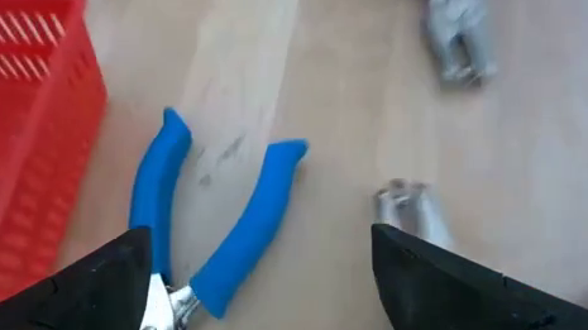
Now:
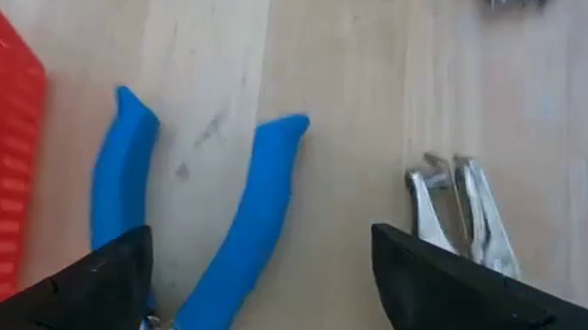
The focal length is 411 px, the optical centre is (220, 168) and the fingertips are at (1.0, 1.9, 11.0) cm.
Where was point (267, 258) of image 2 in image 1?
[266, 246]
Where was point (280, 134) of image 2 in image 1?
[285, 153]
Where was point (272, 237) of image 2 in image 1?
[271, 231]
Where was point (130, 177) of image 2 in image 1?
[167, 175]
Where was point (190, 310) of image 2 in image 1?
[200, 280]
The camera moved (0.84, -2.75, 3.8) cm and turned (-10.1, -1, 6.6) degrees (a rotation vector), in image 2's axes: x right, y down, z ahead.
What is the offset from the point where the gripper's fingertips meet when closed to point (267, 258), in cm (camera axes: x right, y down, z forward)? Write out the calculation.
Match in image 1: (266, 246)
Lens distortion: small
Without the rotation = (266, 246) rotated by (10.1, 1, -6.6) degrees = (277, 167)
Shift in y = 167 − 258 = -91 px
Pixels from centre = 167 − 168 = -1 px
Depth = (focal length × move down − pixels from centre × move ahead) ÷ shift = (411 × (-2.75) − (-1) × 3.8) ÷ (-91) = (-1130.25 − (-3.8)) ÷ (-91) = -1126.45 ÷ (-91) = 12.4 cm
Right of the camera = (x − centre x) × depth ÷ focal length = (267 − 220) × 12.4 ÷ 411 = 1.4 cm
Down from the camera = (y − centre y) × depth ÷ focal length = (258 − 168) × 12.4 ÷ 411 = 2.7 cm
From the fingertips = (right, down, depth) − fingertips = (1.4, 2.7, 12.4) − (1.0, 1.9, 11.0) = (0.4, 0.8, 1.4) cm
Between the fingers? maybe
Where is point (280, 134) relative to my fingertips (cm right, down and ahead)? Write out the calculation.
Match in image 1: (285, 153)
Lens distortion: small
Without the rotation = (285, 153) rotated by (10.1, 1, -6.6) degrees = (288, 71)
Shift in y = 71 − 134 = -63 px
Pixels from centre = 71 − 168 = -97 px
Depth = (focal length × move down − pixels from centre × move ahead) ÷ shift = (411 × (-2.75) − (-97) × 3.8) ÷ (-63) = (-1130.25 − (-368.6)) ÷ (-63) = -761.65 ÷ (-63) = 12.1 cm
Right of the camera = (x − centre x) × depth ÷ focal length = (280 − 220) × 12.1 ÷ 411 = 1.8 cm
Down from the camera = (y − centre y) × depth ÷ focal length = (134 − 168) × 12.1 ÷ 411 = -1.0 cm
From the fingertips = (right, down, depth) − fingertips = (1.8, -1.0, 12.1) − (1.0, 1.9, 11.0) = (0.8, -2.9, 1.1) cm
Between the fingers? no
